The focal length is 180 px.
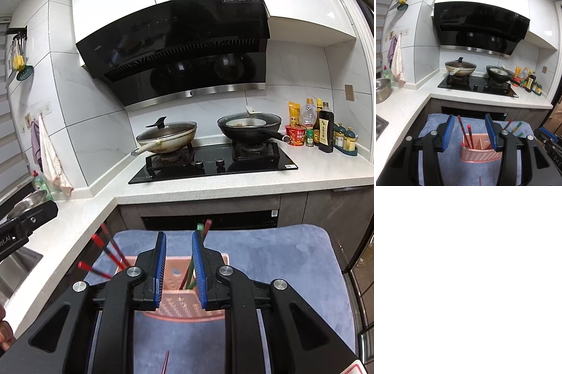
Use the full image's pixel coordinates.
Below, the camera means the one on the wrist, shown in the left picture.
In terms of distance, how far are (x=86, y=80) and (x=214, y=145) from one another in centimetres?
83.8

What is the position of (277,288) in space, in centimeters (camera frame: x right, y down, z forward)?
(4.1, 4.4, 6.2)

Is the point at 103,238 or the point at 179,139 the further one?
the point at 179,139

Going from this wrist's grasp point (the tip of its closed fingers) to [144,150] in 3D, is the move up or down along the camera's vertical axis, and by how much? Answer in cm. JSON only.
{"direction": "up", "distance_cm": 17.8}

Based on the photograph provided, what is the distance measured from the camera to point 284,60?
0.77 meters

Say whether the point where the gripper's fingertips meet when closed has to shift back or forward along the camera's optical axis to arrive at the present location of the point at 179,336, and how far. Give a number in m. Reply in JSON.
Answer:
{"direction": "forward", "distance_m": 0.129}

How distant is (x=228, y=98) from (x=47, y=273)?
47.56 inches

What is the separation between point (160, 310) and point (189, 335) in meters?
0.08

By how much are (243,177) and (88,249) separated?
62.8cm

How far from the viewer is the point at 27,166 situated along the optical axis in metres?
0.75

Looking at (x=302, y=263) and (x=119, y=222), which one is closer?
(x=302, y=263)

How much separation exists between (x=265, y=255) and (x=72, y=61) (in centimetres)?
111.7

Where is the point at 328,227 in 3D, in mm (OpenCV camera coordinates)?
(666, 176, 620)

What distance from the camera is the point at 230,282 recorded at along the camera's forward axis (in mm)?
69

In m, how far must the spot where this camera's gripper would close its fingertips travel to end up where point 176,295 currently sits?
0.16

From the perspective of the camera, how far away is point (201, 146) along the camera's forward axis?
108.8cm

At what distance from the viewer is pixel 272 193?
0.59m

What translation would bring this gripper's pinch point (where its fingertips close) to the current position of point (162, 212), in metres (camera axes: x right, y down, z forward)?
(-0.098, 0.064, 0.602)

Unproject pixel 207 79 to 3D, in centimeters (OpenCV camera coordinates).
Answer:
(11.8, -59.5, 85.6)

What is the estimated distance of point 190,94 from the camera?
949 millimetres

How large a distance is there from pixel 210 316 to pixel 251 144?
74.0 centimetres

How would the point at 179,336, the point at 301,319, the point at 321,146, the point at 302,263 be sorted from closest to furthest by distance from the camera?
the point at 301,319 < the point at 179,336 < the point at 302,263 < the point at 321,146

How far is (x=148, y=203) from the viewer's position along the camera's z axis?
2.311 feet

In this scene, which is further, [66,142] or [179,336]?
[66,142]

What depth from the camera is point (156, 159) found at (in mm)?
966

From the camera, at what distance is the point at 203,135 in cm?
112.4

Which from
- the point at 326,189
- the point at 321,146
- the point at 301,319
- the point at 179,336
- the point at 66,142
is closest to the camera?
the point at 301,319
